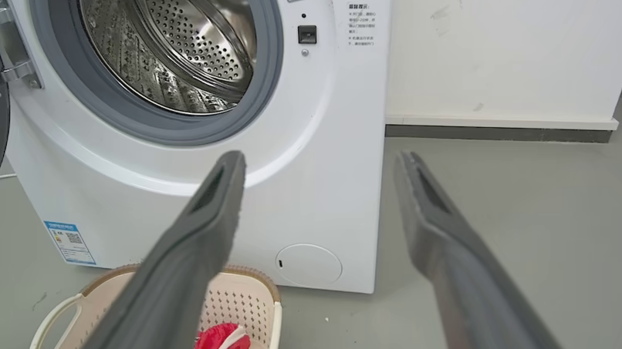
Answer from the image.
Q: How much farther from the camera is the surface at (468, 146) than the surface at (290, 196), in cm?
A: approx. 51.6 centimetres
Q: What is the distance between the camera and the surface at (77, 90), in cm?
A: approx. 54.9 centimetres
Q: please estimate depth for the surface at (563, 56)
(Unit: cm)
A: approx. 94.8 centimetres
Q: Which of the two, the surface at (110, 239) or the surface at (454, 50), is further from the camera?
A: the surface at (454, 50)
Q: the depth at the surface at (550, 301), in cm?
A: approx. 68.5 centimetres
